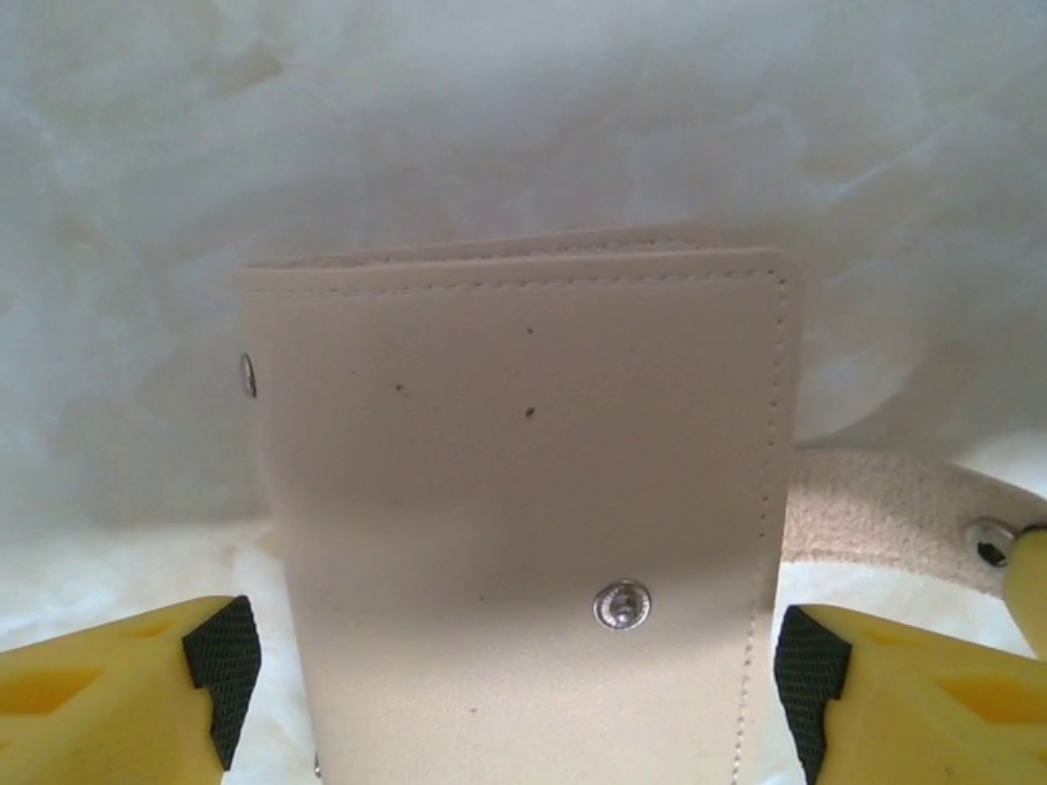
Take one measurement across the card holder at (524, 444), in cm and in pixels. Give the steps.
Actual span ~ 11.5 cm
Edge pixels: (285, 539), (989, 480)
Span in the image = sqrt((989 - 285)**2 + (539 - 480)**2) = 706 px
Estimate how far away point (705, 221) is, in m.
0.10
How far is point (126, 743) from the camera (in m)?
0.06
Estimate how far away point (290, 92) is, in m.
0.09
